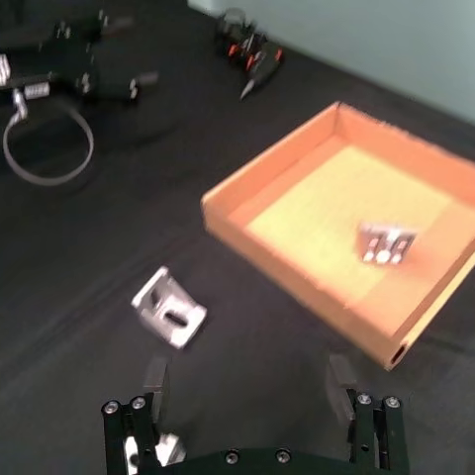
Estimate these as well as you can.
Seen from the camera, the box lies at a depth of 38.0 cm.
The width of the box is 20.2 cm.
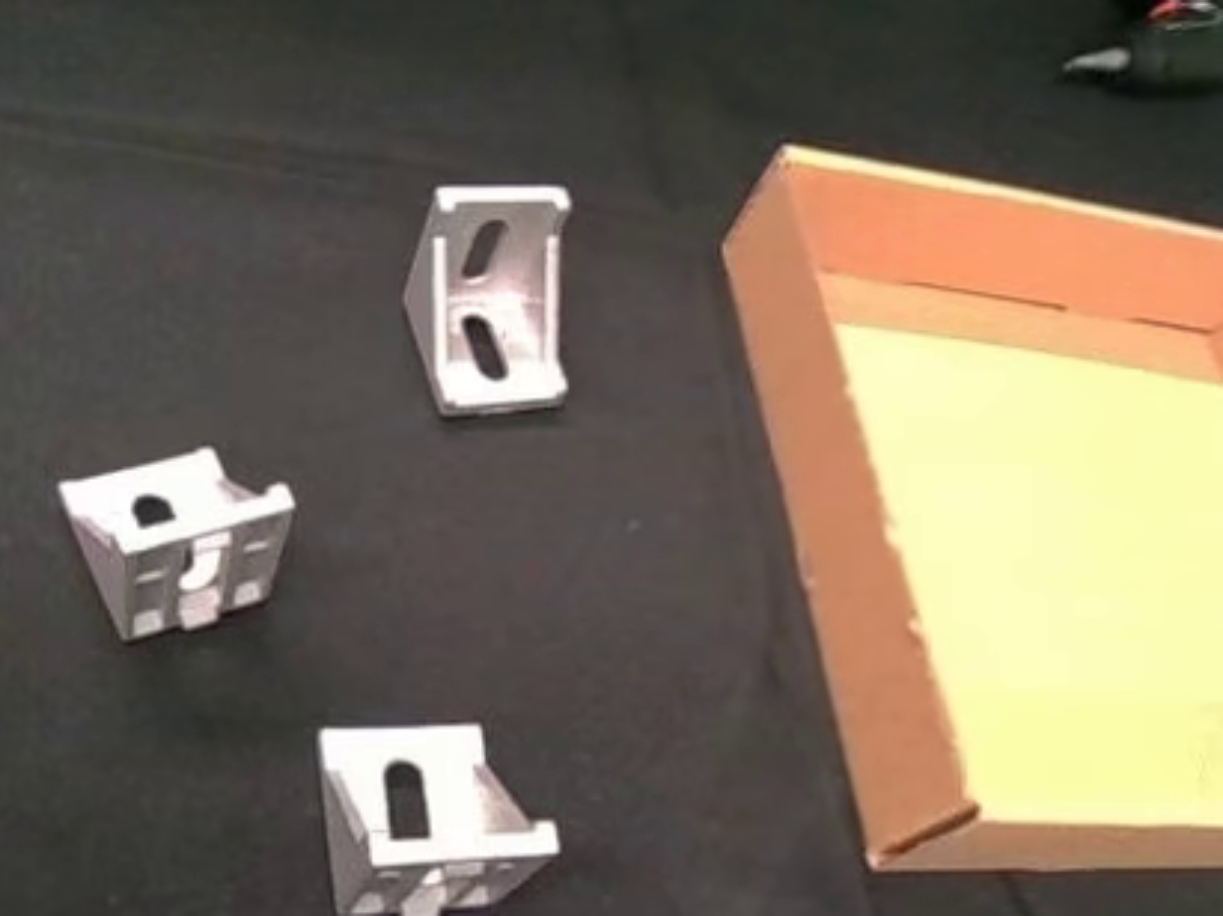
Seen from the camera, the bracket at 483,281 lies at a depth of 31.3 cm.
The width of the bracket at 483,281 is 4.0 cm.
